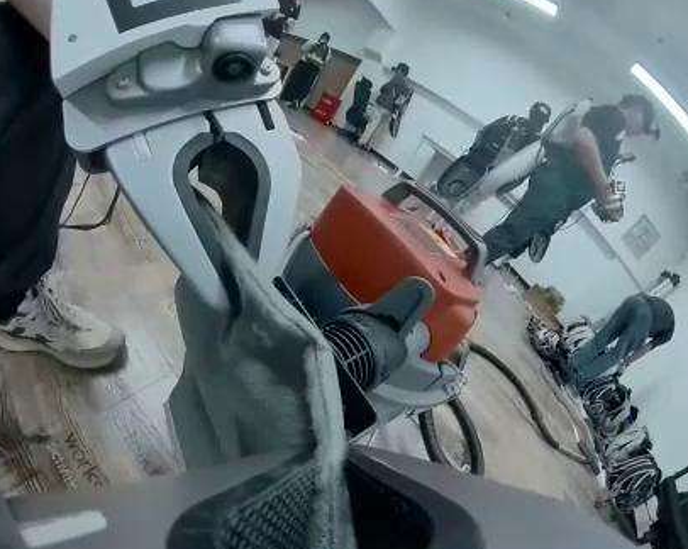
Input: Is the surface at (475, 99) more in the foreground than the surface at (207, 217)?
Output: no
Input: Which one is more in the foreground, the surface at (548, 293) or the surface at (134, 302)?
Output: the surface at (134, 302)
Input: Depth of the surface at (285, 156) from the viewer?
Output: approximately 15 centimetres
Input: Compare the depth of the surface at (346, 290) and the surface at (534, 297); which is closer to the camera?
Output: the surface at (346, 290)
Input: How much distance lies between the surface at (548, 293) and the surface at (285, 156), point to point?
Output: approximately 447 centimetres
